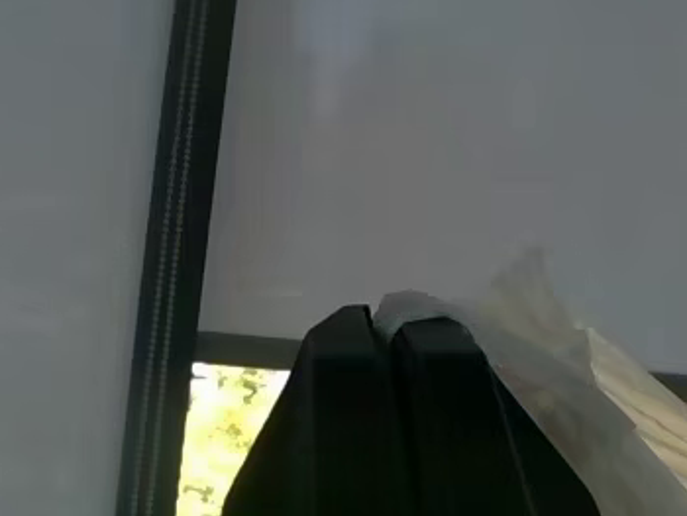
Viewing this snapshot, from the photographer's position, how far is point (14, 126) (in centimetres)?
59.3

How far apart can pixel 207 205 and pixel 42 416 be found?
227mm

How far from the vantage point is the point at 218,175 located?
668mm

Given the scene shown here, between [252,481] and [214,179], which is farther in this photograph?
[214,179]

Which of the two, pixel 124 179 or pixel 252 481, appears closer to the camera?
pixel 252 481

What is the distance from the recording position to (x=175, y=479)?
685mm

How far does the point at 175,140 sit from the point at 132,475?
0.973 feet

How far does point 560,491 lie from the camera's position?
0.225 ft

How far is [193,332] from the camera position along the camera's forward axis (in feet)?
2.173

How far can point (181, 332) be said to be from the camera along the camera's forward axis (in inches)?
25.83

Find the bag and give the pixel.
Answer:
(654, 501)

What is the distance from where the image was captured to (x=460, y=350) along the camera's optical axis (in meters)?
0.080

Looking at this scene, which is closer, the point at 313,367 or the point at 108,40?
the point at 313,367

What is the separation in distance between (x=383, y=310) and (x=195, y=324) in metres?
0.581

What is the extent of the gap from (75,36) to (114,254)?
177 mm

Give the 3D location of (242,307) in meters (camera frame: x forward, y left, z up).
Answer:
(0.689, 0.091, -0.044)

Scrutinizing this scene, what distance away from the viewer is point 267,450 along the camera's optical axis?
2.87 inches

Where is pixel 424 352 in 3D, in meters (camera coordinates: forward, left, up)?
(0.080, -0.008, -0.010)
